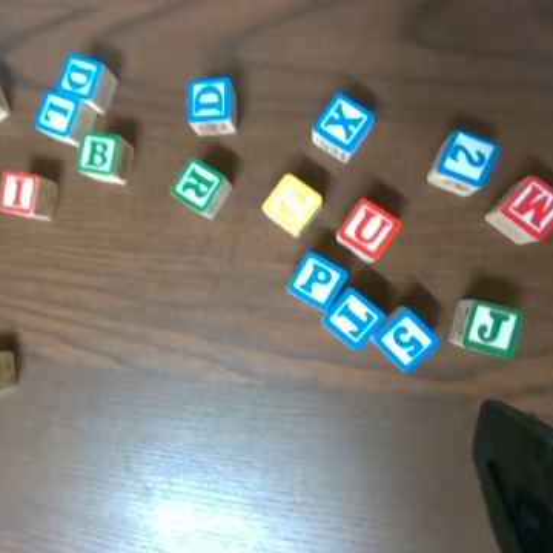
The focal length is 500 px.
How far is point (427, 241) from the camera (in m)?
0.342
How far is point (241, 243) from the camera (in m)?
0.368
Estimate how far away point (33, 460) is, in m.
0.397
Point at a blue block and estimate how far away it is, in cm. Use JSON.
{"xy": [354, 317], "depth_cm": 32.1}
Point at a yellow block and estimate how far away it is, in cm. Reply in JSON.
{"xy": [292, 205], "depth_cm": 33.2}
